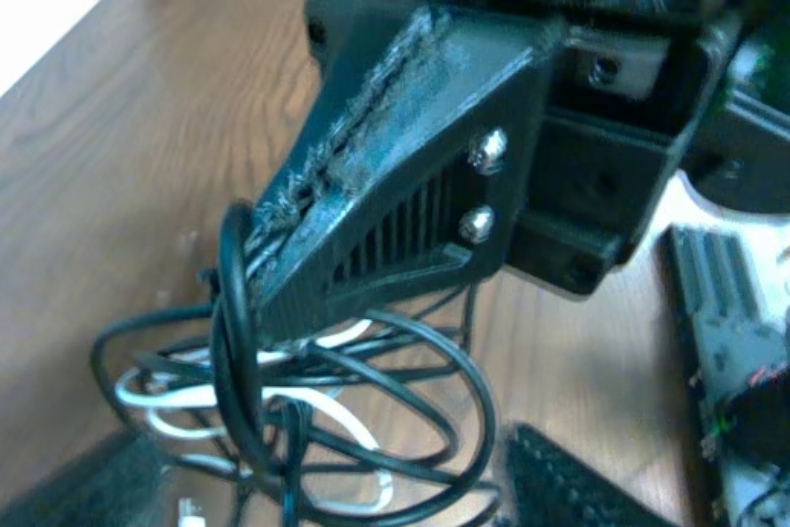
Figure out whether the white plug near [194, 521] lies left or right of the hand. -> Left
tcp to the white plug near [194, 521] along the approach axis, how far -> About 15.0cm
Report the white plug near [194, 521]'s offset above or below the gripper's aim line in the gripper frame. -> 21.7cm down
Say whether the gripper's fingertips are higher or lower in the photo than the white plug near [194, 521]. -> Higher
